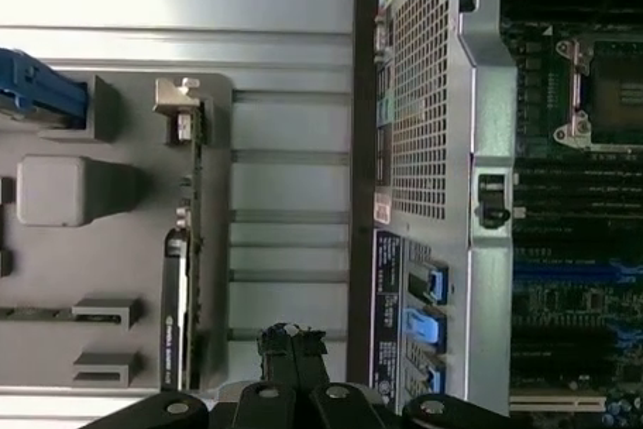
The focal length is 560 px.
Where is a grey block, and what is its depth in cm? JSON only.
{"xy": [62, 189], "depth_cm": 22.4}
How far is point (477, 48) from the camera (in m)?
0.21
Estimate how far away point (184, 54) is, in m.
0.37
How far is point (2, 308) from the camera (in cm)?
35.7
